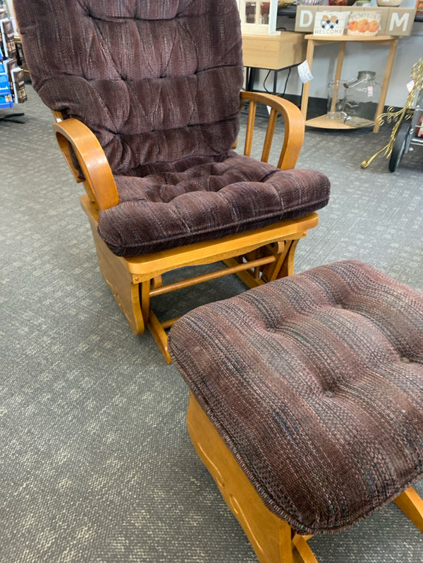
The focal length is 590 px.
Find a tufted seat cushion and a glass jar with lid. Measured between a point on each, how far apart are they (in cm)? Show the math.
Tufted seat cushion: pixel (206, 203), depth ≈ 138.0 cm
Glass jar with lid: pixel (361, 99), depth ≈ 294.7 cm
Gap across the image ≈ 105.9 cm
Depth gap = 294.7 - 138.0 = 156.7 cm
Distance = √(gap across the image² + depth gap²) = √(105.9² + 156.7²) = 189.1 cm
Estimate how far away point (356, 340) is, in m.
1.16
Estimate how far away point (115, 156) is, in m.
1.62
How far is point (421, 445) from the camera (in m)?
1.04
